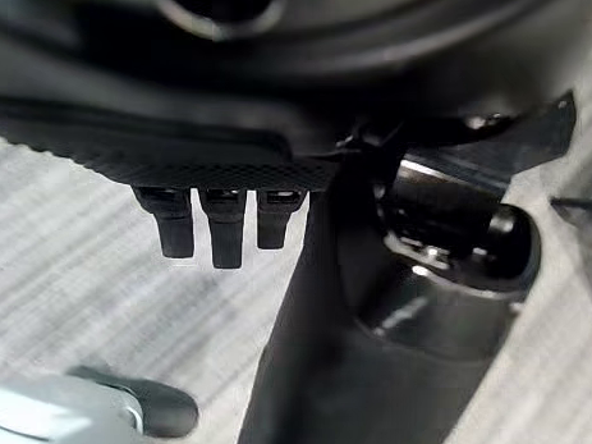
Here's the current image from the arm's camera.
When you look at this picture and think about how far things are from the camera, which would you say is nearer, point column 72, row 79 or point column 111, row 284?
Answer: point column 72, row 79
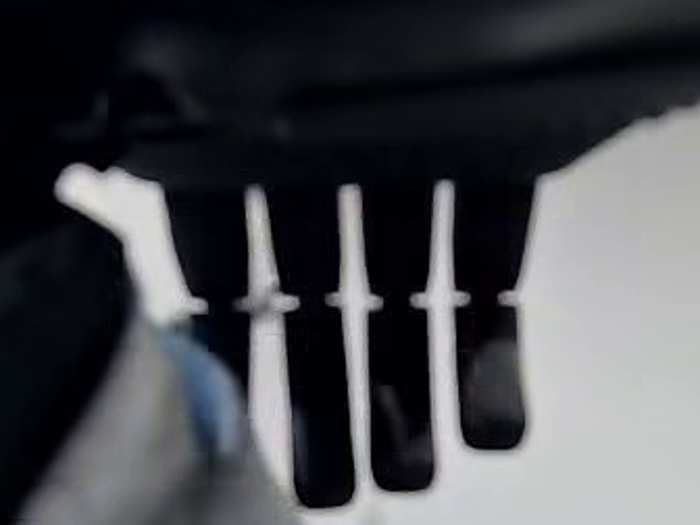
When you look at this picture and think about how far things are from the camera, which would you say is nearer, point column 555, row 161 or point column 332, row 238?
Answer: point column 555, row 161
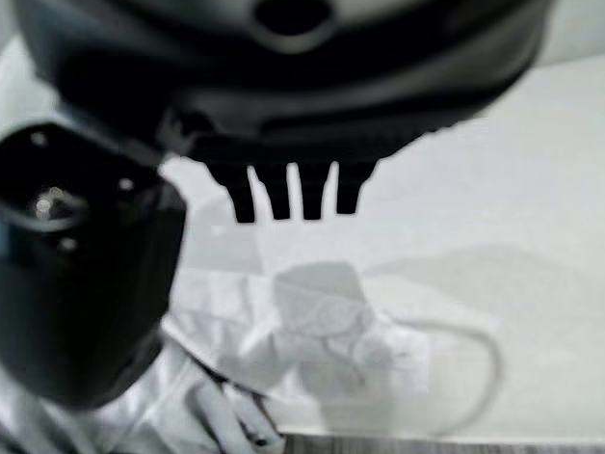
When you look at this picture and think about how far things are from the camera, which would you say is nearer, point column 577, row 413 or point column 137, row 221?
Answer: point column 137, row 221
